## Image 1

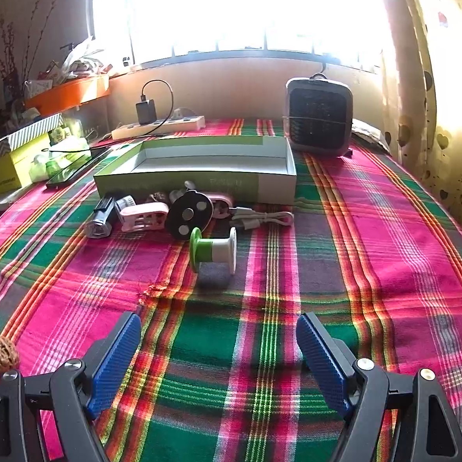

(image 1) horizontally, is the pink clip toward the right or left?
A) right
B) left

B

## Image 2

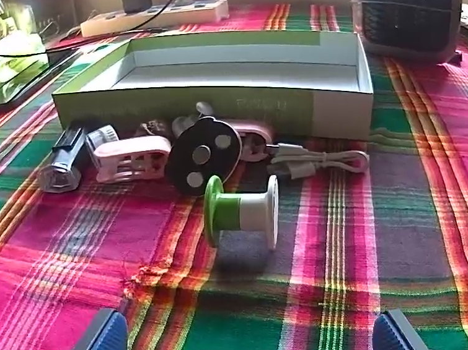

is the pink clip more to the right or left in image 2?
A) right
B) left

B

